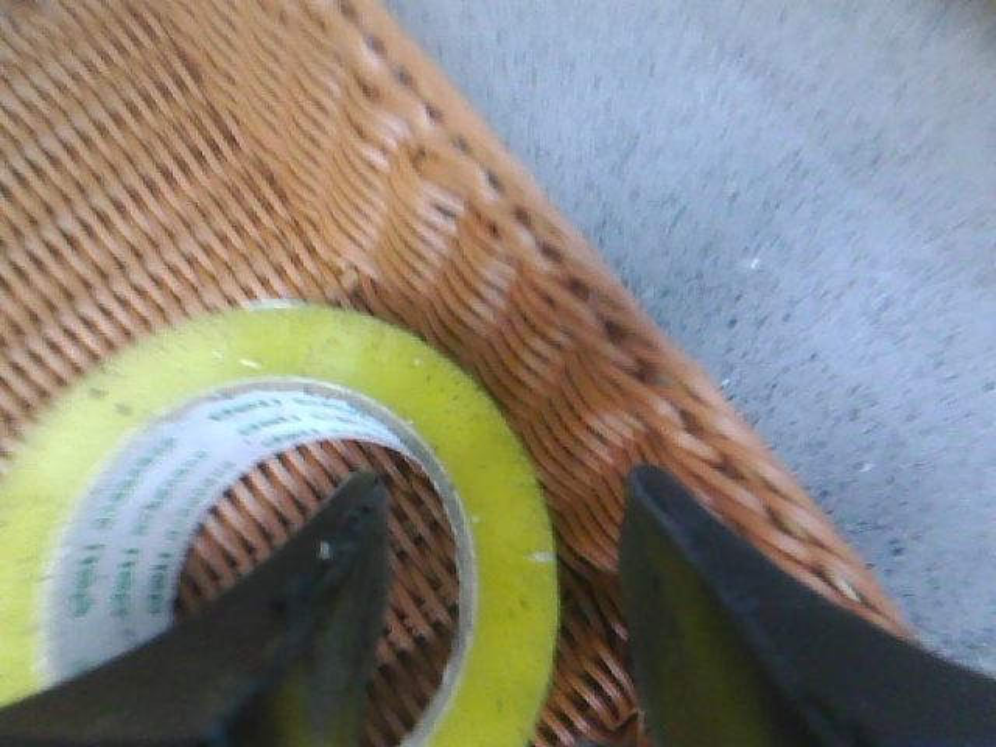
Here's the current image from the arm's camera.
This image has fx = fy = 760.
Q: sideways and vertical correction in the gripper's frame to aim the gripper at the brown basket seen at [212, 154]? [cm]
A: Left: 8.2 centimeters; up: 4.4 centimeters
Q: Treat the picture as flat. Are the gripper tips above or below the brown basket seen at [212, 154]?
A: Below
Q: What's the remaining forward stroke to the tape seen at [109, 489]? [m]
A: 0.037 meters
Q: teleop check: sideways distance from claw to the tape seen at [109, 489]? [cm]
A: Left: 7.6 centimeters
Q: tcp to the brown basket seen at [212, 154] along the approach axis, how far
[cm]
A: 13.6 centimeters
